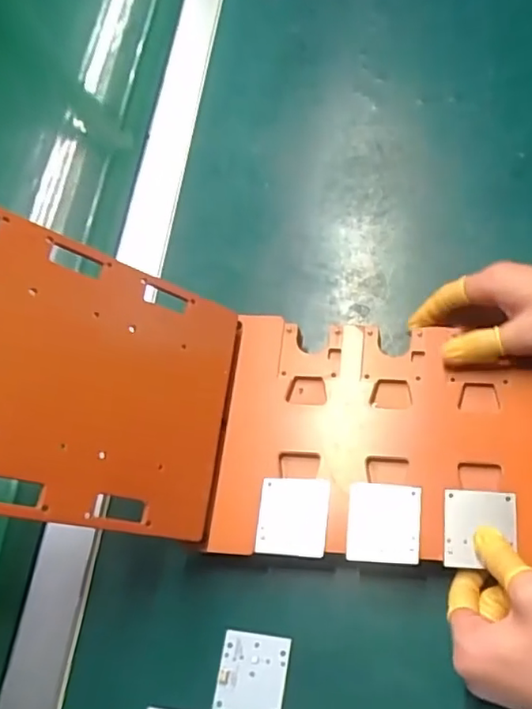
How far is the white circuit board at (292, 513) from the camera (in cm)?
38.3
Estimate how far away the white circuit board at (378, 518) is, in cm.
37.8
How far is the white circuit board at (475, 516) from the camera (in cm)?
37.2
